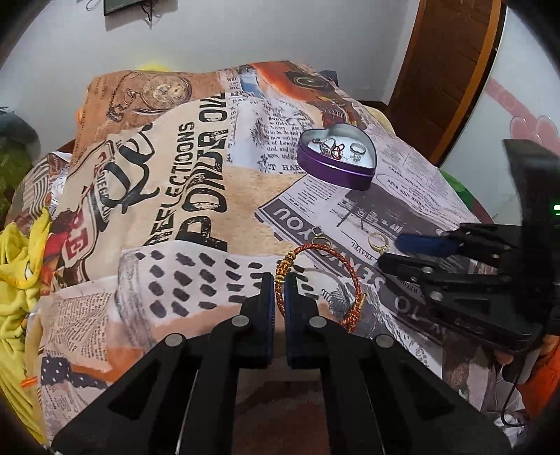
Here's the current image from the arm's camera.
Question: How much more distant from the viewpoint is the point at (299, 83) than the point at (358, 260), in centimetres? No need to be exact. Format: JSON
Answer: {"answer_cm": 35}

Question: What's the depth of the point at (313, 235) in this frame, in centimetres? No need to be exact. Format: JSON
Answer: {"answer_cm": 20}

Question: The point at (266, 380) is how far from the camera, in centimetres? No need to be exact. Format: JSON
Answer: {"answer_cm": 9}

Question: what is distance of the point at (366, 185) to the camera
(Unit: centimetres) No need to be exact. Format: JSON
Answer: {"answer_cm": 24}

